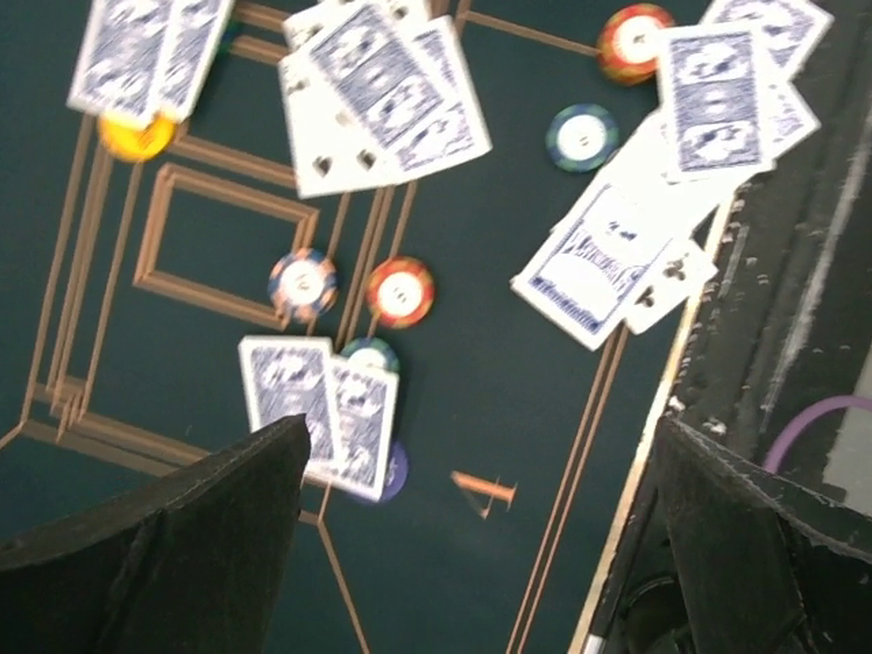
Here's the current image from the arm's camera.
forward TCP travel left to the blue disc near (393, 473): 10.8 centimeters
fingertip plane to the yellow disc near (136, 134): 26.4 centimeters
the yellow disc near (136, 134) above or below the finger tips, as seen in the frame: Above
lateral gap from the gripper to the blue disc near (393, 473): Left by 7.0 centimeters
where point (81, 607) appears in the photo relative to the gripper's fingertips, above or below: Below
